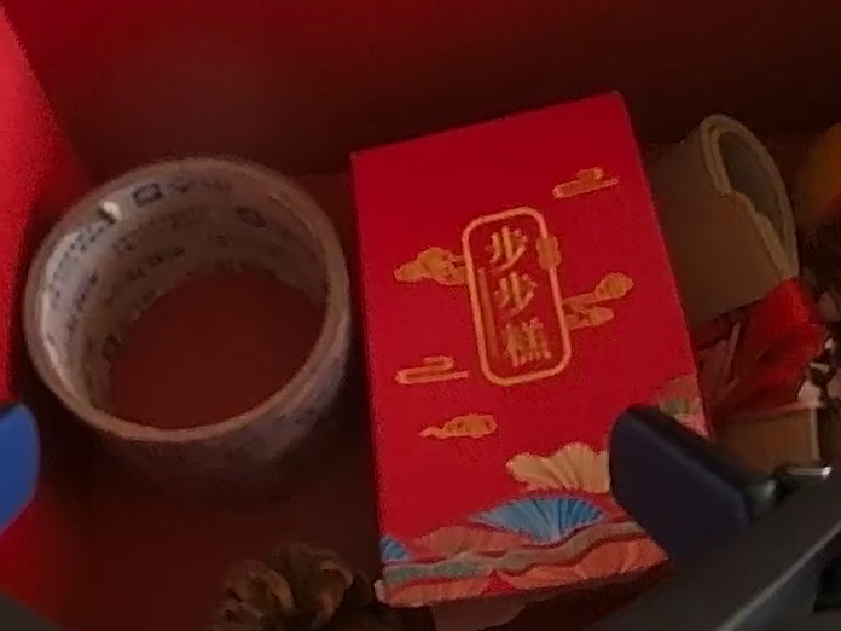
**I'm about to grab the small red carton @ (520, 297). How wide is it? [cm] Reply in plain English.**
Probably around 8.0 cm.

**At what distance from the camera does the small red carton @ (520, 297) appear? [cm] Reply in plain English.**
Approximately 22.4 cm.

